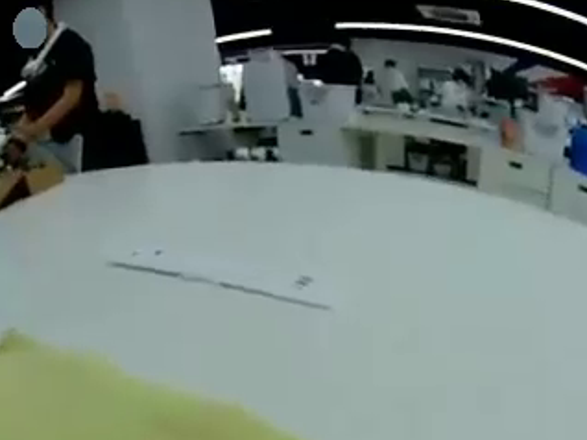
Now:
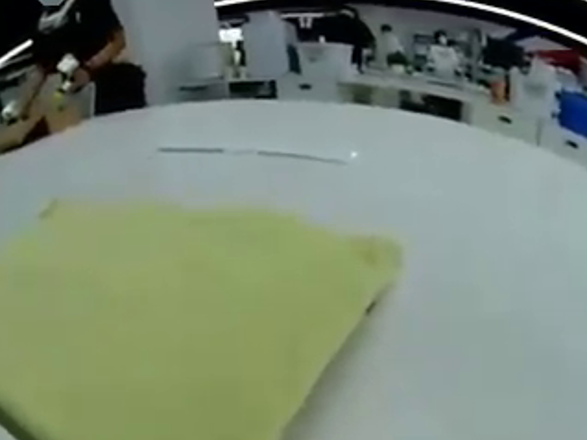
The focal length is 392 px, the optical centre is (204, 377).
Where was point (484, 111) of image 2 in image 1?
[494, 157]
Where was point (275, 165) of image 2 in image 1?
[244, 311]
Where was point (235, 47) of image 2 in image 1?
[236, 88]
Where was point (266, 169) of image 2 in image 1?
[230, 320]
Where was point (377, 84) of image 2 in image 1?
[381, 128]
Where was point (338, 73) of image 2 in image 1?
[341, 116]
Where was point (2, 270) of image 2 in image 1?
out of view
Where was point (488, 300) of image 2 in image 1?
out of view
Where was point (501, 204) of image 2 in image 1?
[532, 375]
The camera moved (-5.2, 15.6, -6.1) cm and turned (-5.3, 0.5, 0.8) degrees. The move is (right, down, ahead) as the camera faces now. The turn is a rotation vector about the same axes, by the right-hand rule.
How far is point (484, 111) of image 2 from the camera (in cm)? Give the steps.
Same point in image 1: (494, 157)
Lens distortion: too large to triangulate
Estimated depth ~ 129.1 cm
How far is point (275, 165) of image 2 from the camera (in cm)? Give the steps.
Same point in image 1: (244, 311)
Lens distortion: too large to triangulate
Estimated depth ~ 40.8 cm
